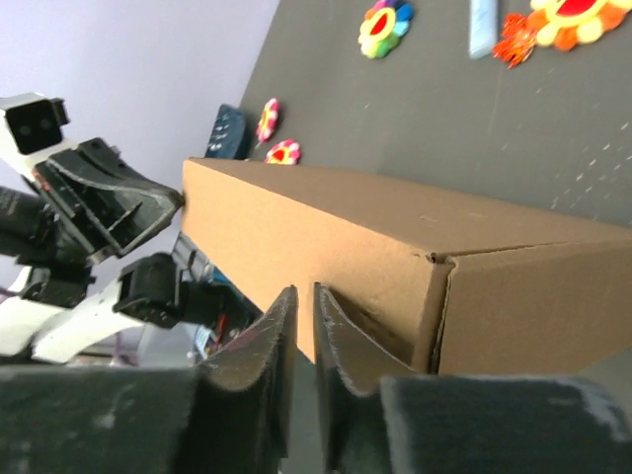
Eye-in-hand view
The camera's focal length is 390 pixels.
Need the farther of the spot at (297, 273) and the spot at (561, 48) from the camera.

the spot at (561, 48)

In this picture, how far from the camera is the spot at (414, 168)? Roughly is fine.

375 mm

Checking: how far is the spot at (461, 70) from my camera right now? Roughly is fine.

361 mm

